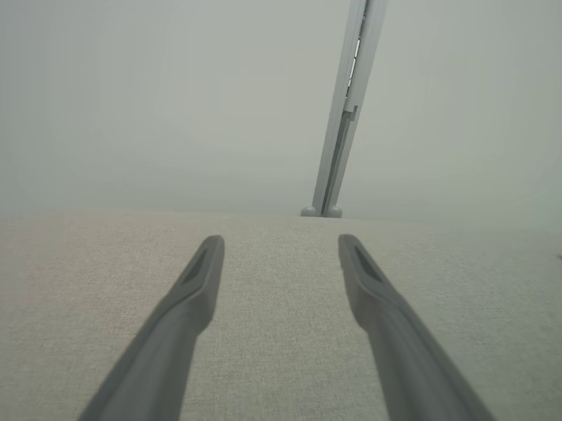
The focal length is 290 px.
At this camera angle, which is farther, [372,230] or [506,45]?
[506,45]

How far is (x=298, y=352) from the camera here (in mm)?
211

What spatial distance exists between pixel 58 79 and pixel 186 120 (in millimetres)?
256

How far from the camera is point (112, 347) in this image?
0.200 m

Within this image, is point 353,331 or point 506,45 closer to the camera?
point 353,331

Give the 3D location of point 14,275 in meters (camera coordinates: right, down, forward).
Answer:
(-0.247, 0.060, 0.258)

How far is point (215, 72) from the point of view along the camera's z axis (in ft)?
1.982

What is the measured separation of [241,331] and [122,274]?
133 millimetres

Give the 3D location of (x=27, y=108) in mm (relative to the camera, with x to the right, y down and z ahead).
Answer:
(-530, -214, 595)

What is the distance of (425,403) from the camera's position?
5.0cm

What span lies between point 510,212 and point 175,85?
3.235 feet

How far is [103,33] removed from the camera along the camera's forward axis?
551mm

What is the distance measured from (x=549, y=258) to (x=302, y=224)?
0.372 meters

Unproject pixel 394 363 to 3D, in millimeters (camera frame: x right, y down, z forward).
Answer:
(25, 34, 61)

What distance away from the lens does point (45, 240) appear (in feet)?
1.029

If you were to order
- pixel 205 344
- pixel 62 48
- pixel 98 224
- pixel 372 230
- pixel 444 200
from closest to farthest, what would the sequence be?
1. pixel 205 344
2. pixel 98 224
3. pixel 372 230
4. pixel 62 48
5. pixel 444 200

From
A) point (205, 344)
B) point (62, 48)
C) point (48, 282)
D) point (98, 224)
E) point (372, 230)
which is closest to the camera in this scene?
point (205, 344)

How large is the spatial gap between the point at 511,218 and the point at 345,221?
737 mm

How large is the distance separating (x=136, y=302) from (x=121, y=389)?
21.6 cm

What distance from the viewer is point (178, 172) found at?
27.23 inches

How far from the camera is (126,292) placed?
0.817 feet

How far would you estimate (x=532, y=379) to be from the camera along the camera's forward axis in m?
0.210

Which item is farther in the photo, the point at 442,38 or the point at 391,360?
the point at 442,38
